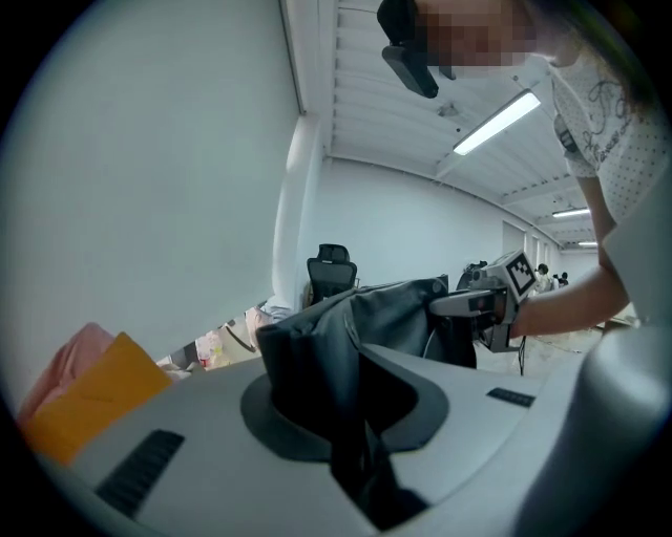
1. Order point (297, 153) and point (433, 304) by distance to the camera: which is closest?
Point (433, 304)
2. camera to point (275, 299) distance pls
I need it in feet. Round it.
Around 5 feet
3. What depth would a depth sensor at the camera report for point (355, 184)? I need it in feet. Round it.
Around 8 feet
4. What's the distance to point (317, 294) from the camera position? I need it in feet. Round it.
Around 5 feet
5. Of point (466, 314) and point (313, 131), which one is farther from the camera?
Point (313, 131)
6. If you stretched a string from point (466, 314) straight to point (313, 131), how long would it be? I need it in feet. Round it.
Around 6 feet
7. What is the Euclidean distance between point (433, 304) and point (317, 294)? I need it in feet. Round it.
Around 5 feet
